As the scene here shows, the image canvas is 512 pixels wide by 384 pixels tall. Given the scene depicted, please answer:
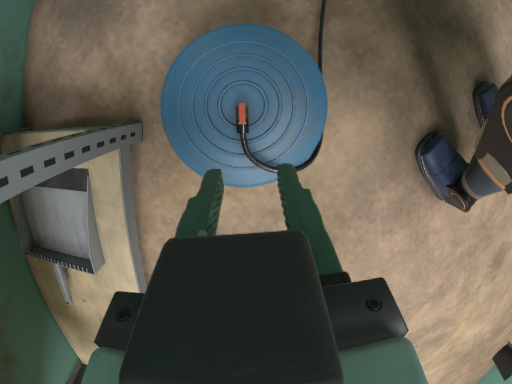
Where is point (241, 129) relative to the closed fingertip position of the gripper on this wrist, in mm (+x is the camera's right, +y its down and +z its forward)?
(-14, -66, 126)

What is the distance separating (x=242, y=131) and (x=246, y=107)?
0.03m

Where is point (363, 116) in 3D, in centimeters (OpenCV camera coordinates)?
(22.5, -15.8, 46.7)

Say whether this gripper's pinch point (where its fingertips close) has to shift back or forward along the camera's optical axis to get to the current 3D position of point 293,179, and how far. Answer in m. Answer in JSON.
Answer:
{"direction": "back", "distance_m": 0.027}

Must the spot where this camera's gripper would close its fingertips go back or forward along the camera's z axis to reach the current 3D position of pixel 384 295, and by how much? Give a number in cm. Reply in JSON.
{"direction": "back", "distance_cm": 11.3}

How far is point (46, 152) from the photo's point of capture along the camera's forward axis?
202mm

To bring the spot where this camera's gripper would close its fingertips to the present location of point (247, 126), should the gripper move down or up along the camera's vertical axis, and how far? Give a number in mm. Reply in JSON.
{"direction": "up", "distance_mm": 70}

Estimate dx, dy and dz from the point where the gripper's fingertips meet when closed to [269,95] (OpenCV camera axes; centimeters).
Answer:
(2.1, -11.2, 12.8)

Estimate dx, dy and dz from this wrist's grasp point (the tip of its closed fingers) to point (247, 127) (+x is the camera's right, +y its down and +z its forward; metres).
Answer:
(-0.006, -0.069, 0.128)

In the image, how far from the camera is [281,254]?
0.04 metres

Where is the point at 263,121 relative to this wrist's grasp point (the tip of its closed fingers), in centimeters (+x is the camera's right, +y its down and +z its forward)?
(1.4, -8.0, 14.0)

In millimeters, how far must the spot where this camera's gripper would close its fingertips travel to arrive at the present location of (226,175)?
166

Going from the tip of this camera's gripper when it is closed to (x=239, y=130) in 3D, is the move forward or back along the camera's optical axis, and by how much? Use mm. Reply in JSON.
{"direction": "forward", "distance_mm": 127}

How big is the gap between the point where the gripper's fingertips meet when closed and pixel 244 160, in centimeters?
15.9

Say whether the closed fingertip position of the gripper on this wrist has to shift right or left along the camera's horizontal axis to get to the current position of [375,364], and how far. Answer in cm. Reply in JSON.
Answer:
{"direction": "right", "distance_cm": 2.9}

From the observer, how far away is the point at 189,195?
52.1 cm

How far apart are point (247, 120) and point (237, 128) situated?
0.02 m

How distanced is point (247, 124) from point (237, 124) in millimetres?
12

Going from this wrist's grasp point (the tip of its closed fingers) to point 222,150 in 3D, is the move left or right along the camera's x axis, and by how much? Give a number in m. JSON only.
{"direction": "left", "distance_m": 0.040}

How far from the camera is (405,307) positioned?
2.186 feet
